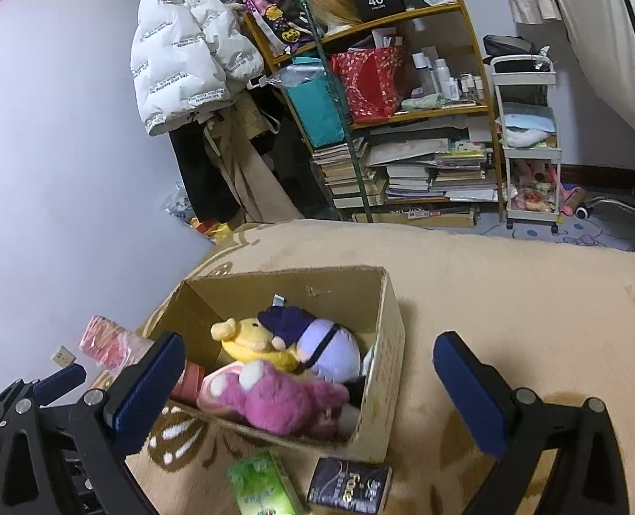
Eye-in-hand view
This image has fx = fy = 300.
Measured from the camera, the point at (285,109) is 115.0 centimetres away.
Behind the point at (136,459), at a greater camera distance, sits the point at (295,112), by 67.9 centimetres.
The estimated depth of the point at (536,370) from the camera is 20.9 centimetres.
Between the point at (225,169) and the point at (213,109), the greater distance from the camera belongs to the point at (225,169).
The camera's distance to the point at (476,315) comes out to 28.6 centimetres.
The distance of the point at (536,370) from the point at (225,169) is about 116.1 centimetres.
